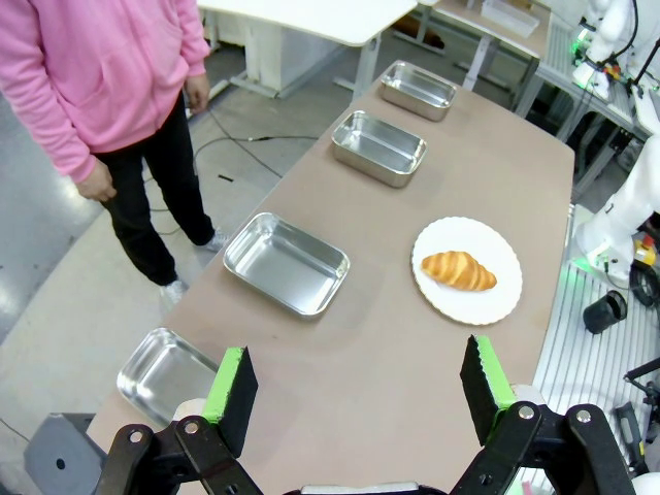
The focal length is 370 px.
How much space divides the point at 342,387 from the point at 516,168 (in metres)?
0.668

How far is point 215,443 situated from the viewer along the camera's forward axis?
88mm

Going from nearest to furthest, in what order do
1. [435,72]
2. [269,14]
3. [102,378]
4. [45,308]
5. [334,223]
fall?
1. [334,223]
2. [269,14]
3. [102,378]
4. [45,308]
5. [435,72]

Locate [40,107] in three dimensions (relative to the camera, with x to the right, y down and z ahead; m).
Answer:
(-0.561, -0.282, 0.530)

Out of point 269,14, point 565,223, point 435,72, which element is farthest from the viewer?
point 435,72

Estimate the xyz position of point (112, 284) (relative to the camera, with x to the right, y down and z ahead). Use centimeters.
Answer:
(-100.1, 14.3, 152.3)

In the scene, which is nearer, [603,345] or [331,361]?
[331,361]

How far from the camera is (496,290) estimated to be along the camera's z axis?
0.646m

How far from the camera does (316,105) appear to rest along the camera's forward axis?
7.098 ft

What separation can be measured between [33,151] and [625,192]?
2987 millimetres

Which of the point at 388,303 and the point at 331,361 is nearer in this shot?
the point at 331,361

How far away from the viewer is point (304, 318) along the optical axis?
0.598m

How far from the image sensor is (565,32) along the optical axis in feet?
5.555

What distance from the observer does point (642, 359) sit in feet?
2.509

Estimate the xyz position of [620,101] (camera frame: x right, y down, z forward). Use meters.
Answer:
(1.377, -0.719, 1.285)

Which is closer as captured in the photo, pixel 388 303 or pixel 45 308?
pixel 388 303

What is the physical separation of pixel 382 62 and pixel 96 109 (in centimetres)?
228.9

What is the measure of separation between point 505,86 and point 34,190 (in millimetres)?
3364

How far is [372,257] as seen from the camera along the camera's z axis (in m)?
0.669

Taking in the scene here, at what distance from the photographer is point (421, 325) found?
612 mm

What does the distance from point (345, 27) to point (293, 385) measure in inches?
43.69

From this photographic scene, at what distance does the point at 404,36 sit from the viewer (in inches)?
103.88

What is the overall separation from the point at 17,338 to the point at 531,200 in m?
2.129
